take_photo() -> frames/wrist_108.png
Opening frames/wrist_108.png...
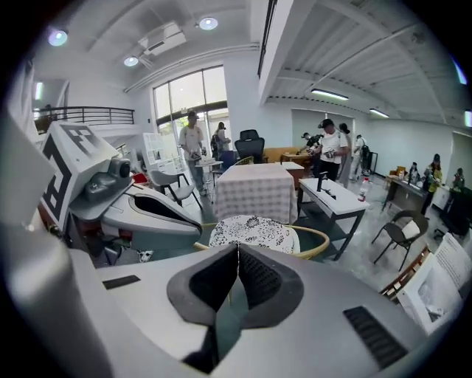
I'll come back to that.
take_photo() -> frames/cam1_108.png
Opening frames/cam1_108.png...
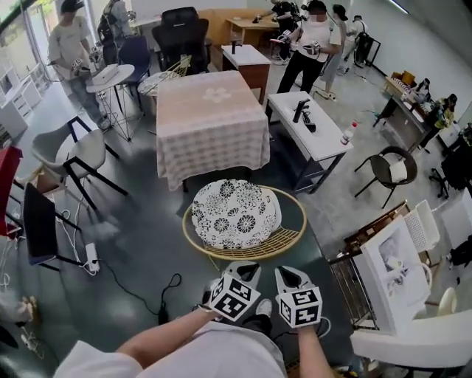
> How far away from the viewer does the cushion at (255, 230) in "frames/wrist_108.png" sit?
The depth is 61 cm.
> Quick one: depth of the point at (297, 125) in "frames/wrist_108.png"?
Approximately 365 cm.
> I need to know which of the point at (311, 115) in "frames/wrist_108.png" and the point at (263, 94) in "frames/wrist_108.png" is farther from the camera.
The point at (311, 115) in "frames/wrist_108.png" is deeper.
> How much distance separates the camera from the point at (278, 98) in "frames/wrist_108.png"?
Depth: 330 cm.
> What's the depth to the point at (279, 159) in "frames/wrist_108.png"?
I'd say 409 cm.
